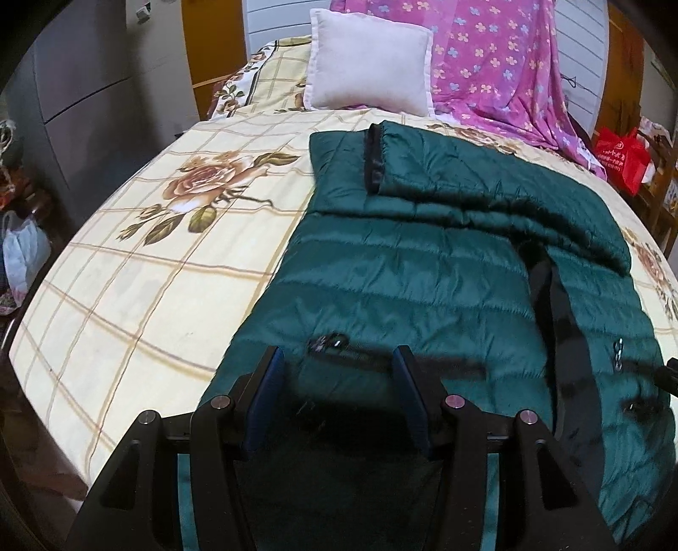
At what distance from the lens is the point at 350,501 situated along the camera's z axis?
92mm

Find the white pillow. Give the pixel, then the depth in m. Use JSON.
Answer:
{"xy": [368, 63], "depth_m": 0.556}

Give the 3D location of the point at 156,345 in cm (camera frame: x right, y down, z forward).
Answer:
(-15.6, 5.2, 17.9)

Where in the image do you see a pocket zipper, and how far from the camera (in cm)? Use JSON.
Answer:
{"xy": [328, 342], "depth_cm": 15.1}

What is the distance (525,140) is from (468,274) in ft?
3.047

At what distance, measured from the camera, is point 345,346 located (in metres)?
0.150

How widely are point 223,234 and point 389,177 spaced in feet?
0.604

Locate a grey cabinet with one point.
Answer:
(84, 93)

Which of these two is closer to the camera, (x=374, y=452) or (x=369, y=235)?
(x=374, y=452)

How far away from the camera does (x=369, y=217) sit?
22.9 cm

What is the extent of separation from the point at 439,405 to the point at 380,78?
829mm

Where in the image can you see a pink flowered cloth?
[499, 63]

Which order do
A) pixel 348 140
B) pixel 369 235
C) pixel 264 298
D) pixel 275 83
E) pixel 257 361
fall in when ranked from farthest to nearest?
pixel 275 83 → pixel 348 140 → pixel 369 235 → pixel 264 298 → pixel 257 361

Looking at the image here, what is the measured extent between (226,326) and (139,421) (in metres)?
0.137

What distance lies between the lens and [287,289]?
17.3 centimetres

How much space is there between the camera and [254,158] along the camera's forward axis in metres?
0.402

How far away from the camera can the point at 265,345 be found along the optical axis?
5.68 inches

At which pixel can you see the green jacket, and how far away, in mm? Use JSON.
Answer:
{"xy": [402, 288], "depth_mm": 176}

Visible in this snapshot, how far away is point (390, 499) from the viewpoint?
3.57 inches

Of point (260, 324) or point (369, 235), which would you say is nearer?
point (260, 324)

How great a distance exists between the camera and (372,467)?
0.342 ft

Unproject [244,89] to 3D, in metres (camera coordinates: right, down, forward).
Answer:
(-0.331, -0.683, 0.678)

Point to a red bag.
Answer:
(621, 159)
